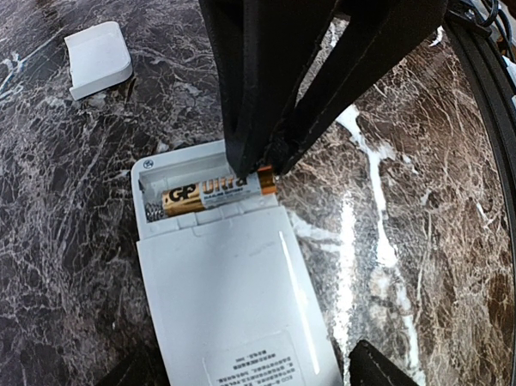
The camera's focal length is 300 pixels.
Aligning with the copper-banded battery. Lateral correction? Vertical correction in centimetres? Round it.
left by 2cm / up by 5cm
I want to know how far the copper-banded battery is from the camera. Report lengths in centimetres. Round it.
about 10cm
